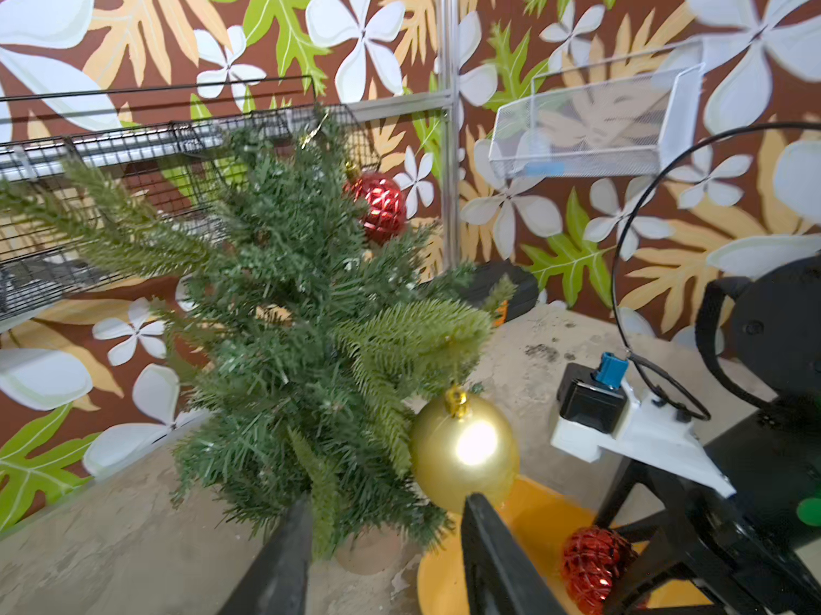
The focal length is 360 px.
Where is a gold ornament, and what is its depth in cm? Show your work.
Location: (464, 454)
Edge pixels: (412, 428), (514, 478)
Span in pixels = √((514 - 412)² + (478 - 428)²) = 114 px
Real span ≈ 5.3 cm
Depth = focal length · real span / span in pixels = 360 · 5.3 / 114 = 16.7 cm
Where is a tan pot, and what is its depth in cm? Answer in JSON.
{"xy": [356, 562], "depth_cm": 36.7}
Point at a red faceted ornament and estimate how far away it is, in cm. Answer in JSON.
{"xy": [598, 555], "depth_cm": 24.8}
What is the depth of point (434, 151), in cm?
84.9
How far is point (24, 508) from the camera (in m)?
0.49
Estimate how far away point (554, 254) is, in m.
0.80
